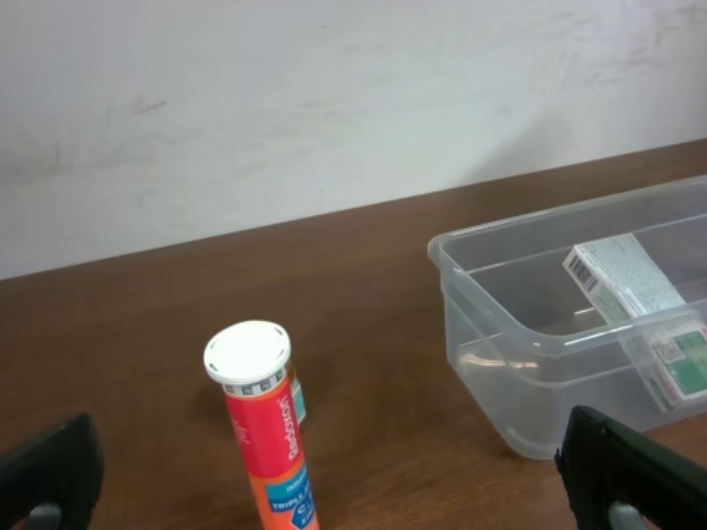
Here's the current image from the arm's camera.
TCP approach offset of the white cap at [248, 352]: 8 cm.
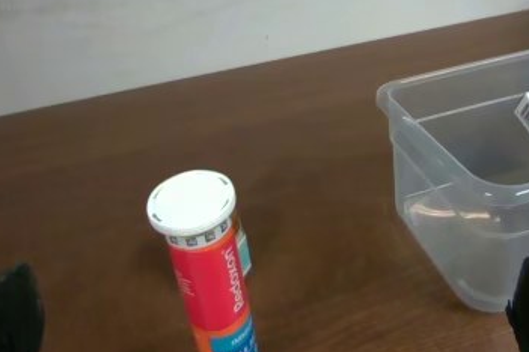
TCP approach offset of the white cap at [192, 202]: 8 cm.
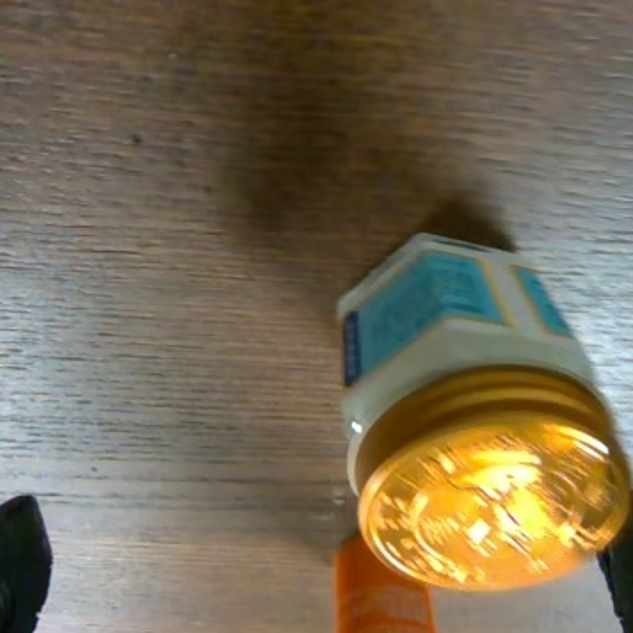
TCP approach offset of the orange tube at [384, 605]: 3 cm.
